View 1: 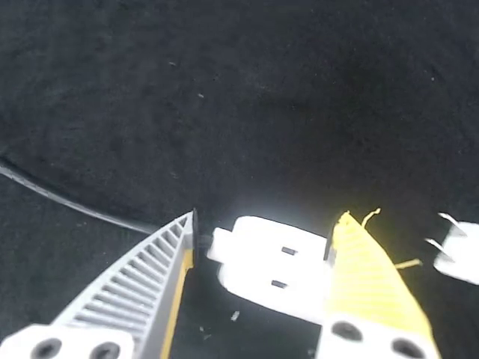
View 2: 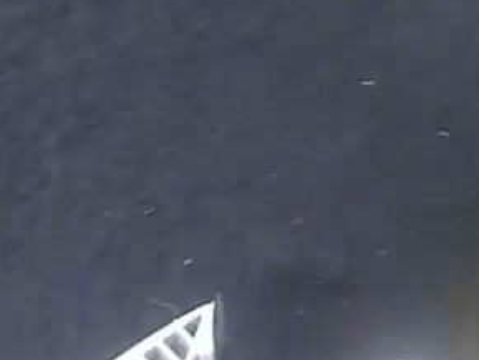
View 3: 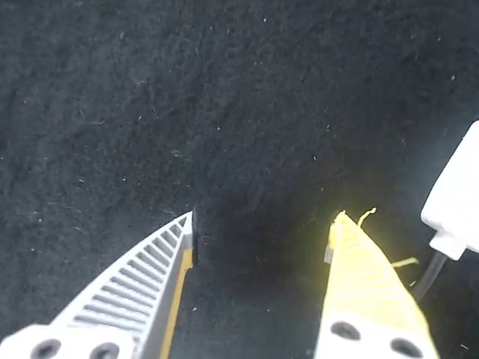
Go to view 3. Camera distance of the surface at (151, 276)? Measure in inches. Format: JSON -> {"value_in": 3.6}
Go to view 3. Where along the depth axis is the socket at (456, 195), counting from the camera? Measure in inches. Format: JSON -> {"value_in": 5.1}
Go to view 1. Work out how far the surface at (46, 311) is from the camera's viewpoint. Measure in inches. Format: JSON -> {"value_in": 5.7}
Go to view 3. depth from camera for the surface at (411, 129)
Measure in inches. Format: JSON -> {"value_in": 5.6}
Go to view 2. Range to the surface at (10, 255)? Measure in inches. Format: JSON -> {"value_in": 7.8}
